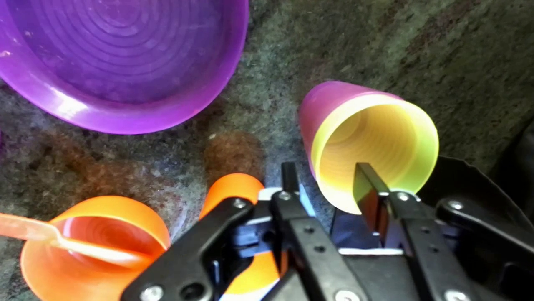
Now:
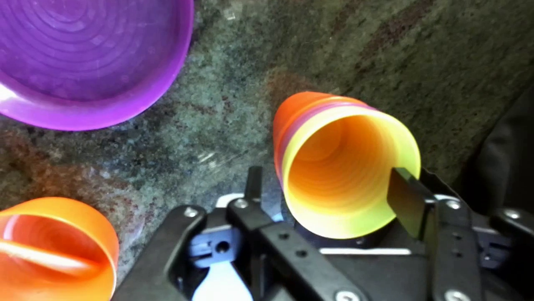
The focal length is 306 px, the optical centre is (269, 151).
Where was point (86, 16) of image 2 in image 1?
[139, 20]
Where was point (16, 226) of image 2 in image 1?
[73, 224]
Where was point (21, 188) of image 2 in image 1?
[77, 188]
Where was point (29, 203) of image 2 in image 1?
[85, 203]
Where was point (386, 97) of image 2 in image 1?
[429, 91]
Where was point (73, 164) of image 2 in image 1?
[125, 163]
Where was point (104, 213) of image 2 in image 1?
[155, 209]
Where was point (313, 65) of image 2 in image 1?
[359, 62]
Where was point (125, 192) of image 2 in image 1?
[175, 189]
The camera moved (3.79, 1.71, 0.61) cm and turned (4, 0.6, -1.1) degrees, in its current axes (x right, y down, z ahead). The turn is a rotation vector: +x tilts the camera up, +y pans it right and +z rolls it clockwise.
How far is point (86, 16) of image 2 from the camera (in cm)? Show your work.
Same point in image 1: (139, 20)
Lens distortion: small
With the camera's turn undone = (139, 20) rotated by (-4, -0.6, 1.1) degrees = (141, 42)
Shift in x = 141 − 86 = 55 px
Pixels from centre = 141 − 269 = -128 px
Depth = (focal length × move right − pixels from centre × move ahead) ÷ shift = (306 × 3.79 − (-128) × 0.61) ÷ 55 = (1159.74 − (-78.08)) ÷ 55 = 1237.82 ÷ 55 = 22.5 cm
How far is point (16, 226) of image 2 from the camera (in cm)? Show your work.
Same point in image 1: (73, 224)
Lens distortion: small
With the camera's turn undone = (73, 224) rotated by (-4, -0.6, 1.1) degrees = (63, 244)
Shift in x = 63 − 16 = 47 px
Pixels from centre = 63 − 269 = -206 px
Depth = (focal length × move right − pixels from centre × move ahead) ÷ shift = (306 × 3.79 − (-206) × 0.61) ÷ 47 = (1159.74 − (-125.66)) ÷ 47 = 1285.4 ÷ 47 = 27.3 cm
